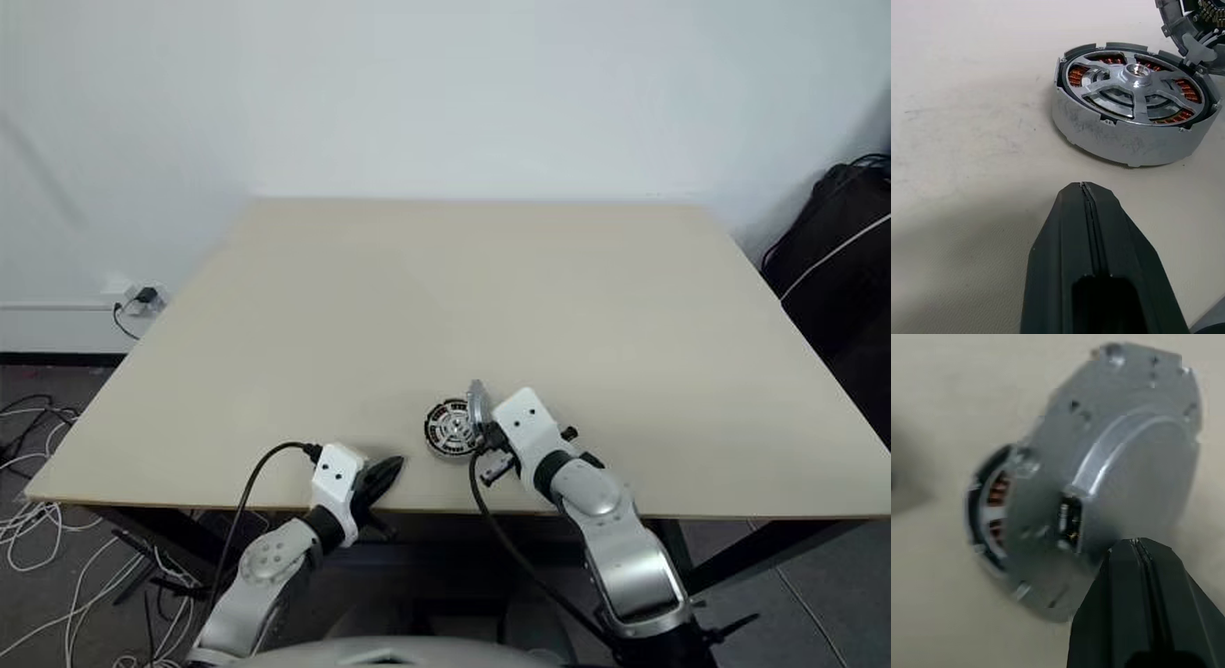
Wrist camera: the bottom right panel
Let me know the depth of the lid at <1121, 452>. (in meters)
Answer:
0.089m
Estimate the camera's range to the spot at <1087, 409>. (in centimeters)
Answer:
8.7cm
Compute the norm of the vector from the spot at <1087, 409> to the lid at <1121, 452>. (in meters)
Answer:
0.014m
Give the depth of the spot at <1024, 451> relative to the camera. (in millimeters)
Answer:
81mm
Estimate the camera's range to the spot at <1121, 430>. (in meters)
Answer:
0.091m
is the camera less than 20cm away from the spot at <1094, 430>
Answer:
Yes
